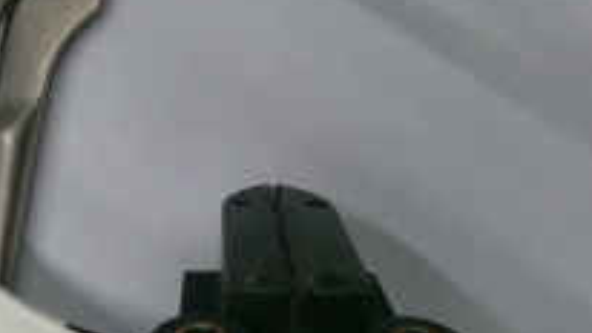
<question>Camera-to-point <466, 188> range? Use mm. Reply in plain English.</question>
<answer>The camera is 118 millimetres from point <466, 188>.</answer>
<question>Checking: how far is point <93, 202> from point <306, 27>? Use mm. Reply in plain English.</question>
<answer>Approximately 55 millimetres.</answer>
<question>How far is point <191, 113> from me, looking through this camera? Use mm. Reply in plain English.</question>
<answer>About 122 millimetres.</answer>
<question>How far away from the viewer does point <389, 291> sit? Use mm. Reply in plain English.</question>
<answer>111 millimetres, roughly.</answer>
